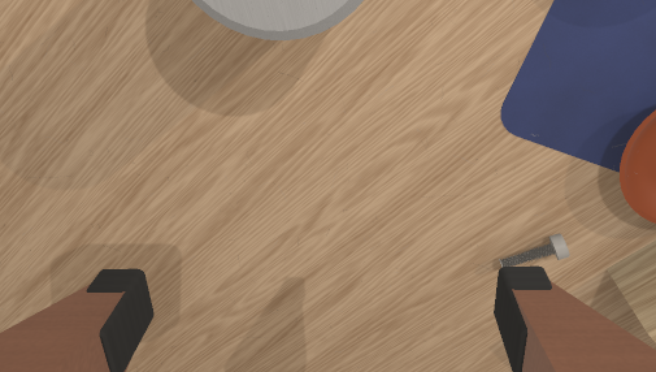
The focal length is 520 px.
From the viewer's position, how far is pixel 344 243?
340mm

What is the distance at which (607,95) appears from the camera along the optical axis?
0.914 feet

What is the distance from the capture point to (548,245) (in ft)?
1.05

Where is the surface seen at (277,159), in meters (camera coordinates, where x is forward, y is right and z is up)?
(0.316, -0.030, 0.016)

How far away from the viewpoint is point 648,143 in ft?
0.94

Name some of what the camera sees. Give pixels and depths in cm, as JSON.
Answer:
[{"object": "bolt", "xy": [539, 252], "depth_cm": 31.9}]

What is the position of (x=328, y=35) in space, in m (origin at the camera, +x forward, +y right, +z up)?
(0.278, 0.000, 0.081)

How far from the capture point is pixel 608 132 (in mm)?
288

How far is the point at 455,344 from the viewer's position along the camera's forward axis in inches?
14.67

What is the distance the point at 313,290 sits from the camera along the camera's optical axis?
14.19 inches

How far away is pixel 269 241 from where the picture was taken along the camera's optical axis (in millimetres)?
344
